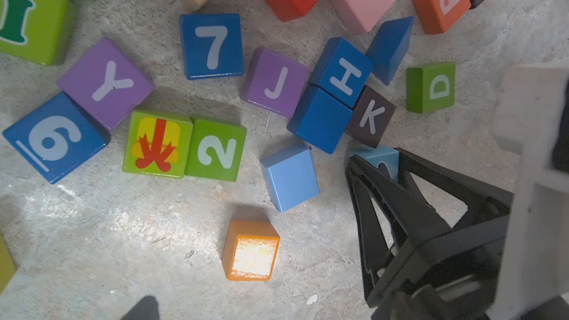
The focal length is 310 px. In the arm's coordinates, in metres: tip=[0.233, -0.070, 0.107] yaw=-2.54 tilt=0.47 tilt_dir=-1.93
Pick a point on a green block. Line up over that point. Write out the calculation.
Green block: pixel (22, 17)
Where the gripper would land: (217, 188)
Error right in the picture: about -0.076 m
Error up in the picture: about 0.086 m
Picture right, in the arm's axes = (cos(yaw), sin(yaw)) = (cos(-2.54), sin(-2.54)) = (-0.824, -0.566)
Picture up, in the arm's axes = (-sin(yaw), cos(yaw)) = (0.566, -0.824)
Move = error right * picture right + error up * picture up = -0.076 * (-0.824, -0.566) + 0.086 * (0.566, -0.824) = (0.111, -0.028) m
Target = tip + move = (0.233, -0.070) + (0.111, -0.028) = (0.344, -0.098) m
Distance to move = sqrt(0.111^2 + (-0.028)^2) = 0.114 m
Already lined up (within 0.02 m)? 0.114 >= 0.02, so no
